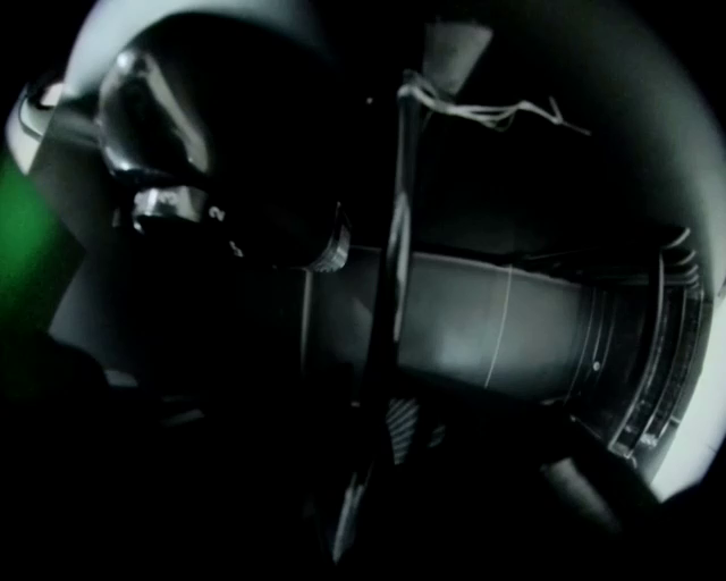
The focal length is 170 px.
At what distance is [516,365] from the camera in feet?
0.674

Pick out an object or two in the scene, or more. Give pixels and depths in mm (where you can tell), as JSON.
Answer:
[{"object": "pale back panel", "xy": [477, 329], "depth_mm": 210}, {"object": "thermostat dial", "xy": [329, 244]}]
